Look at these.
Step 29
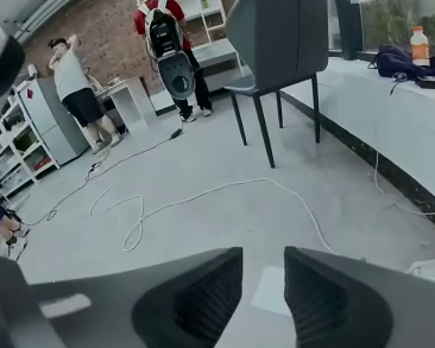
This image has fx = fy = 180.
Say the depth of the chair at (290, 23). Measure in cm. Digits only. 44.2
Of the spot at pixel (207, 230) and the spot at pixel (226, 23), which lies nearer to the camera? spot at pixel (226, 23)
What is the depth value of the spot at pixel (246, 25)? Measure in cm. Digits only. 44.8
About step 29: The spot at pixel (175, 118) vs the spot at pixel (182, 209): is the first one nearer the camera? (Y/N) N.
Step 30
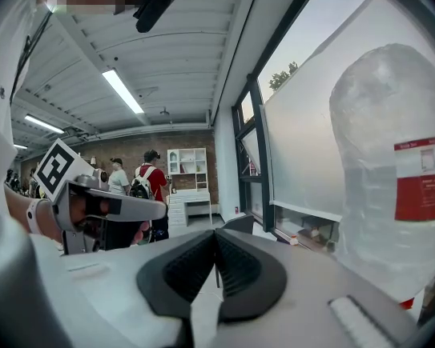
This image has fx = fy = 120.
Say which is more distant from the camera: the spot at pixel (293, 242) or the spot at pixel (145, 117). spot at pixel (145, 117)
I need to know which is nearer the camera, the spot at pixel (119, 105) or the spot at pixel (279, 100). spot at pixel (279, 100)
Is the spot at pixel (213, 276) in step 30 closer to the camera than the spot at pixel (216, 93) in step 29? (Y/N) Y.
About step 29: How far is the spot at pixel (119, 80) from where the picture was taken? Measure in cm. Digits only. 242.3
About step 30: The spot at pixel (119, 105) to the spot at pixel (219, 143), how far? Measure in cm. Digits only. 253.1
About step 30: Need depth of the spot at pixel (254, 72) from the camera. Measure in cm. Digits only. 139.8
